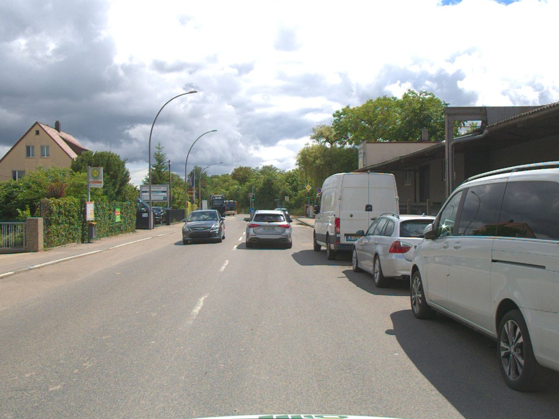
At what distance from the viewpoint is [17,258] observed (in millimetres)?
17710

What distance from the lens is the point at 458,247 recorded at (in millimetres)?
6451

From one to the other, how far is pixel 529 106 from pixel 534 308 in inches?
665

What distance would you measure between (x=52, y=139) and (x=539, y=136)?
5630cm

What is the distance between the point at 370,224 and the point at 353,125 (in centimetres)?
5927

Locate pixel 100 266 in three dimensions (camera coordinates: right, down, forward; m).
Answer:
(-4.87, 1.49, 15.35)

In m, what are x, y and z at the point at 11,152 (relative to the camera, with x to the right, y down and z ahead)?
(-31.52, -6.35, 65.86)

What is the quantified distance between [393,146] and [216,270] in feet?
170

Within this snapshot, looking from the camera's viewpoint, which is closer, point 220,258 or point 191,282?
point 191,282

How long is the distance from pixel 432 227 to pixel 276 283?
4646mm

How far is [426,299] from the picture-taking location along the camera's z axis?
7.87 m

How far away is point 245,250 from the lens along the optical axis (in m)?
20.1

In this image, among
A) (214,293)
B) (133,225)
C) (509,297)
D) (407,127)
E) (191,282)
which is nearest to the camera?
(509,297)

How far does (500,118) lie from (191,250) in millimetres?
11634

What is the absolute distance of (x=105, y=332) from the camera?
6915 mm

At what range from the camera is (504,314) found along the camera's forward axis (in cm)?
534

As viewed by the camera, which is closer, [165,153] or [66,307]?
[66,307]

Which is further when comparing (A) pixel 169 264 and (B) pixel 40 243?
(B) pixel 40 243

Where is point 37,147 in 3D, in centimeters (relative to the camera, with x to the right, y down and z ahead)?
(-2845, -692, 6602)

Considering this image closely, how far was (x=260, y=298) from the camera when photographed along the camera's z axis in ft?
31.4

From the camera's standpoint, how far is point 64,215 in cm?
2380

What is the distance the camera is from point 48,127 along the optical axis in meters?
68.8

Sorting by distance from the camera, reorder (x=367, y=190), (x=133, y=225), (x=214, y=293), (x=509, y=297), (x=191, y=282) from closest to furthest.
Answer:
(x=509, y=297)
(x=214, y=293)
(x=191, y=282)
(x=367, y=190)
(x=133, y=225)
